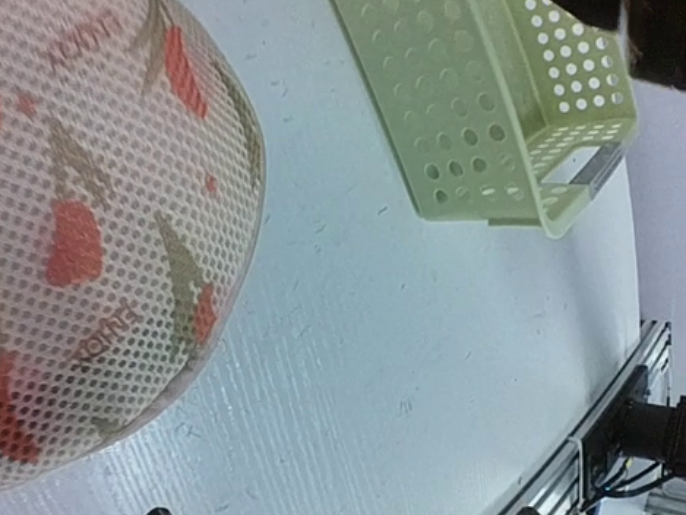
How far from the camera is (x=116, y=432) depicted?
12.5cm

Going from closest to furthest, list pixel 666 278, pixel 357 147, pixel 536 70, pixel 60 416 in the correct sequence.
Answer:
pixel 60 416 → pixel 357 147 → pixel 536 70 → pixel 666 278

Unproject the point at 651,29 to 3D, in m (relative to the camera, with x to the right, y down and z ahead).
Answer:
(0.048, -0.037, 0.063)

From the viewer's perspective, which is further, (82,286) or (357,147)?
(357,147)

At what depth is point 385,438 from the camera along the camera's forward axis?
26.4cm

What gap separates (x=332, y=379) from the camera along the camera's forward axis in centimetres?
24.2

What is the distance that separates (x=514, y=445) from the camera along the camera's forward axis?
0.356 m

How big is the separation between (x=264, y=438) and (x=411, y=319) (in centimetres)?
10.8

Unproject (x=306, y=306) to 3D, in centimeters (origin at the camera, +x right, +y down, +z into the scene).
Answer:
(-1.7, 2.3, 23.2)

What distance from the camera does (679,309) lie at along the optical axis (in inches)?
22.00

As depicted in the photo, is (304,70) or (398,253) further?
(398,253)

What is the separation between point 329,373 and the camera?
240 millimetres

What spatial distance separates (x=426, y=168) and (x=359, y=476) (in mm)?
168

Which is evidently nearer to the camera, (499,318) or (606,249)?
(499,318)

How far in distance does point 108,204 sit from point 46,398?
0.053 meters

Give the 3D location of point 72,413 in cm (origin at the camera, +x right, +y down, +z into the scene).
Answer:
(-7.2, 4.0, 11.5)

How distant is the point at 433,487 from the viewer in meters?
0.292

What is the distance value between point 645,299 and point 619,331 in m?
0.134

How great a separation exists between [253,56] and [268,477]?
7.67 inches

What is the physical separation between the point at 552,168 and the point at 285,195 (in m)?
0.175

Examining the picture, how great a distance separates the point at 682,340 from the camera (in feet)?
1.849

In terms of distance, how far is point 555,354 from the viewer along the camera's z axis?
395 mm

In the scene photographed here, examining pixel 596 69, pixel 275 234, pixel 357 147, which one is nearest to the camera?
pixel 275 234
